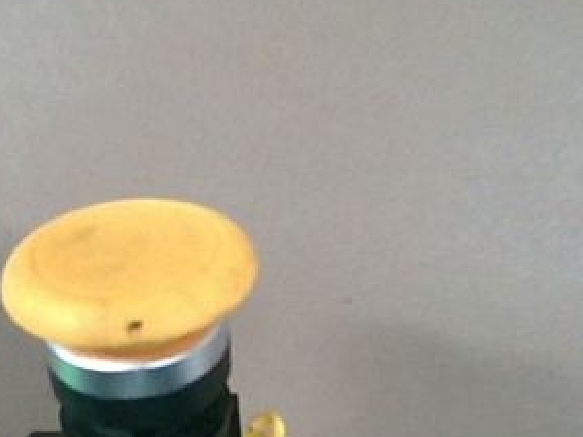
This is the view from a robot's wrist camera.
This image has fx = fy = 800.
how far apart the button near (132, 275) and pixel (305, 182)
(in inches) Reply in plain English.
The distance is about 5.5 in.
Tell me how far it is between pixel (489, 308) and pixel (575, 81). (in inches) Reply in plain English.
Best guess: 2.8 in.
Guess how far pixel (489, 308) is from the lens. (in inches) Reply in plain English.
Roughly 9.6 in.
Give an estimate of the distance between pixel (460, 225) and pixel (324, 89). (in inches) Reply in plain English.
About 2.3 in, straight-line.
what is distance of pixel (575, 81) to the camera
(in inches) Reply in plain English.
The camera is 9.7 in from pixel (575, 81).
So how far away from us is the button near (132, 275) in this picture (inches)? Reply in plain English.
Looks like 4.3 in.
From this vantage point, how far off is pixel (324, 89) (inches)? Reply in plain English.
Looks like 9.7 in.
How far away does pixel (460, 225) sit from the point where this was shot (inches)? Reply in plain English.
Roughly 9.6 in from the viewpoint.
